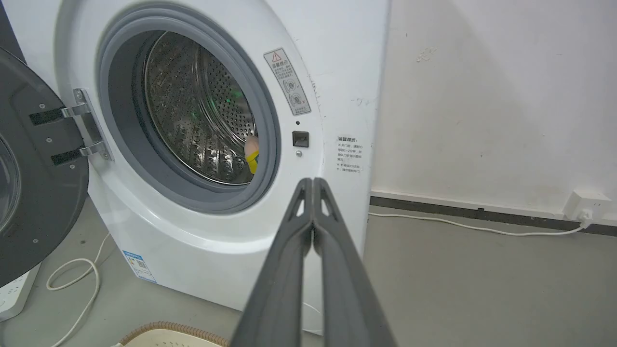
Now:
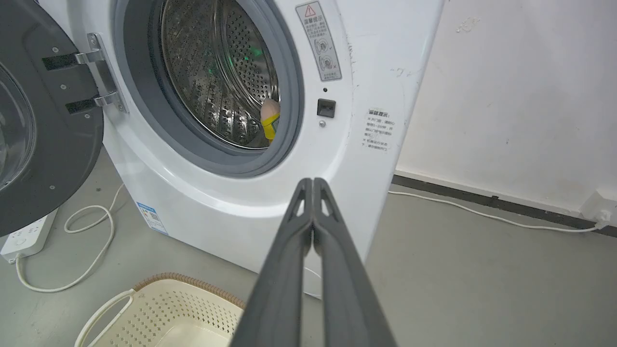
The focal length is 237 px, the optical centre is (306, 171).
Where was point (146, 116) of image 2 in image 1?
[131, 162]
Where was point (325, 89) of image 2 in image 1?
[297, 122]
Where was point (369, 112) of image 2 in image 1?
[338, 138]
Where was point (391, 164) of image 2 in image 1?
[366, 185]
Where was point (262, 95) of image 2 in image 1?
[245, 133]
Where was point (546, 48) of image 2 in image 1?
[499, 68]
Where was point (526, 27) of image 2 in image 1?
[477, 52]
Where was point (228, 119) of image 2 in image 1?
[214, 159]
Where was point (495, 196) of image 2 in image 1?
[481, 208]
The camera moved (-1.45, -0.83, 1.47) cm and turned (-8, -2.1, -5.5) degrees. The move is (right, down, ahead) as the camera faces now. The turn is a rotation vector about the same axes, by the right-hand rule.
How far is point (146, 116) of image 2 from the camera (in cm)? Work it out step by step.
Match in image 1: (131, 162)
Lens distortion: small
Without the rotation = (131, 162) rotated by (8, 2.1, 5.5) degrees = (144, 113)
Shift in y = 113 - 116 = -3 px, too small to triangulate
Depth ≈ 43.9 cm
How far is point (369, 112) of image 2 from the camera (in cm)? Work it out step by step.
Match in image 1: (338, 138)
Lens distortion: small
Without the rotation = (338, 138) rotated by (8, 2.1, 5.5) degrees = (353, 107)
Shift in x = 353 - 369 = -16 px
Pixels from centre = 353 - 306 = 47 px
Depth = (focal length · move right - pixels from centre · move ahead) / shift = (237 · (-1.45) - 47 · 1.47) / (-16) = (-343.65 - 69.09) / (-16) = -412.74 / (-16) = 25.8 cm
